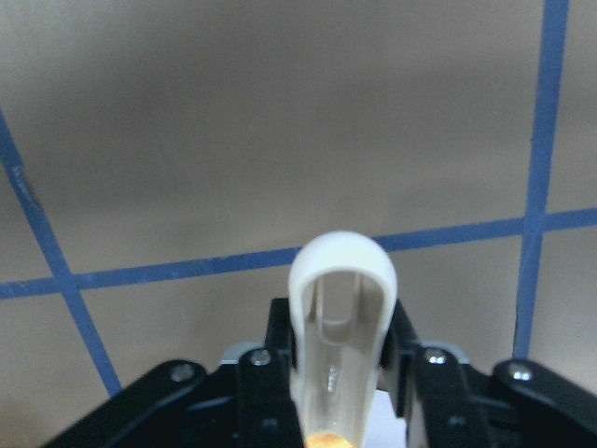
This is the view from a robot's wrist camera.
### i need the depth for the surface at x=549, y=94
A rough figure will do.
19 centimeters

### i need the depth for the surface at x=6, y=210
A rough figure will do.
22 centimeters

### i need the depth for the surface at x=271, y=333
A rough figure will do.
13 centimeters

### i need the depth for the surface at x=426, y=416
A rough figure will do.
8 centimeters

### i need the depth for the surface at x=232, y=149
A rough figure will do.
20 centimeters

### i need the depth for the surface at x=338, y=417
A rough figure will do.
17 centimeters

